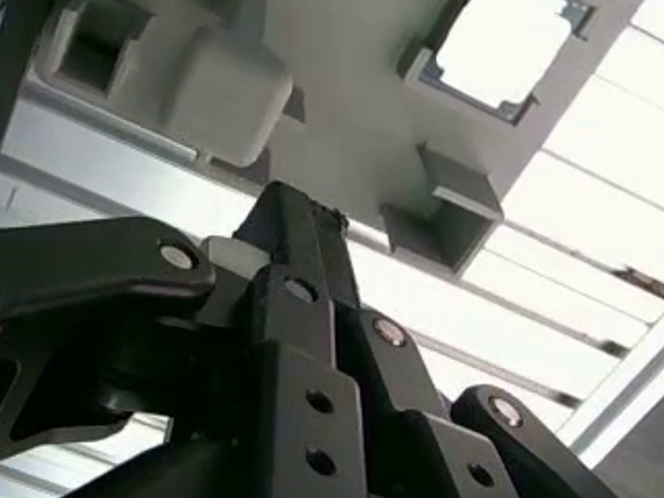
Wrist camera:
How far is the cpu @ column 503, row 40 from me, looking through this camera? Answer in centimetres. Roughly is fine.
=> 34 centimetres
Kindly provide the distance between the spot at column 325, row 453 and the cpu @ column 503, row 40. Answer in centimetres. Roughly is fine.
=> 28 centimetres
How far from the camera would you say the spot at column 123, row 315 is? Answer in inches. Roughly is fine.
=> 4 inches
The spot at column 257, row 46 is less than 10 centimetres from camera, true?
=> no
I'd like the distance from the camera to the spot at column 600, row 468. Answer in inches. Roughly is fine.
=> 65 inches
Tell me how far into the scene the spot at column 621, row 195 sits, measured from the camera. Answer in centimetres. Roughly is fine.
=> 40 centimetres
